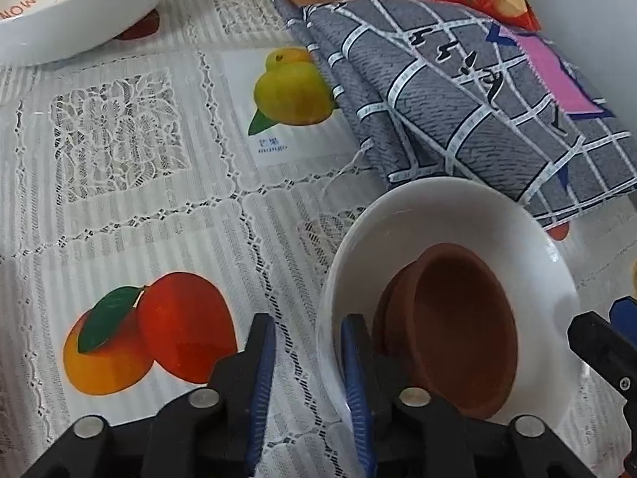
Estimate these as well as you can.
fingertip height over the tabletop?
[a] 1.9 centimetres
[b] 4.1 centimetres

[b] 4.1 centimetres

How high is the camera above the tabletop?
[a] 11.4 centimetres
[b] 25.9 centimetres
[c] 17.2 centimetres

[c] 17.2 centimetres

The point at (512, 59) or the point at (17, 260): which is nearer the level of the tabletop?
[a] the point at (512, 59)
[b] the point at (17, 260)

[b] the point at (17, 260)

